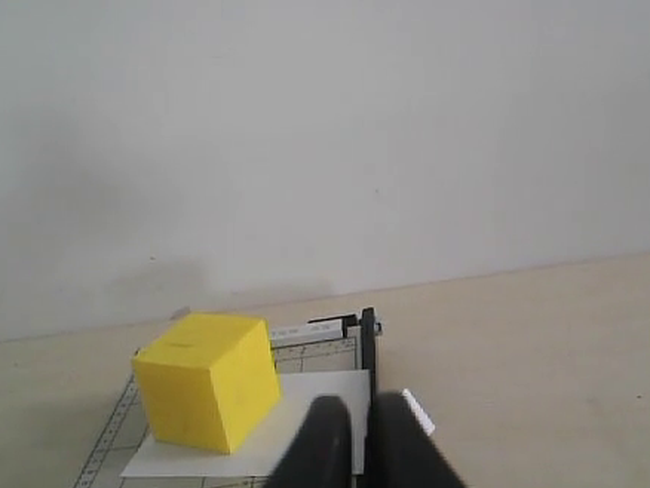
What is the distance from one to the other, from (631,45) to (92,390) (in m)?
0.53

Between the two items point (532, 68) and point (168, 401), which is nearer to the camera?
point (168, 401)

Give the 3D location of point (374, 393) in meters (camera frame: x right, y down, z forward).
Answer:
(0.033, 0.100, 0.485)

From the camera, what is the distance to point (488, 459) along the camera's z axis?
0.46 meters

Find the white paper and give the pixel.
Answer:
[284, 427]

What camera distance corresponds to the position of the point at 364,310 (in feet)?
1.90

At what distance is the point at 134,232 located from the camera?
69.5cm

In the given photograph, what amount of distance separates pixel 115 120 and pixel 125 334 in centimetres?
20.9

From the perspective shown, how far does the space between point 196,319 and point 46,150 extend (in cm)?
27.1

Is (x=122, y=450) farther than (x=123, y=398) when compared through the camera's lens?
No

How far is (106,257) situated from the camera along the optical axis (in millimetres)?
709

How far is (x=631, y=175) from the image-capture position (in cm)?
64.6

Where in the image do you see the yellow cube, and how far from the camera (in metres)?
(207,378), 0.429 metres

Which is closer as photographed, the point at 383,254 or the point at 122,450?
the point at 122,450

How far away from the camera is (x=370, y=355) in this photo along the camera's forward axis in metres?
0.52

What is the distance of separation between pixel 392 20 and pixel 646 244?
31.6 cm

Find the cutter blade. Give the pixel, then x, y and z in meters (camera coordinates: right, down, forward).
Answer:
(367, 356), at (0.030, 0.081, 0.522)

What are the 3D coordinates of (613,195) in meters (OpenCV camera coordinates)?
(0.262, -0.044, 0.655)

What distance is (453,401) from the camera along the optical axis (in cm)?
52.0

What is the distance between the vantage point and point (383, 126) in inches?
25.09
